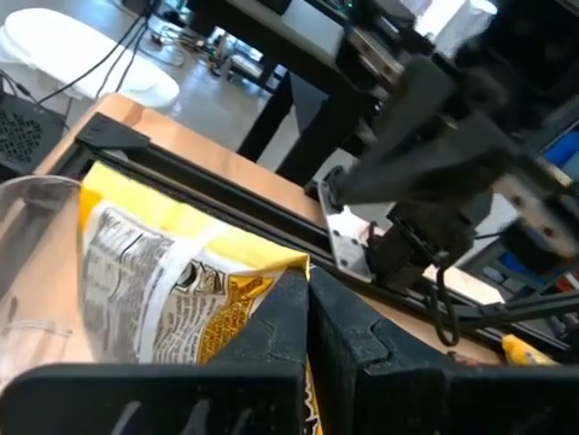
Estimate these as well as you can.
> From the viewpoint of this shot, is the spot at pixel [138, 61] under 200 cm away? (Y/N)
Y
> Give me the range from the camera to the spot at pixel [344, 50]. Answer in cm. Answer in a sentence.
The depth of the spot at pixel [344, 50] is 25.1 cm.
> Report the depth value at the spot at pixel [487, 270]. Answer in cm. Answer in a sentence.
In camera coordinates, the spot at pixel [487, 270] has a depth of 230.4 cm.
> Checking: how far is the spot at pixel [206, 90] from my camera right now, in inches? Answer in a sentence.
Seen from the camera, the spot at pixel [206, 90] lies at a depth of 112.4 in.
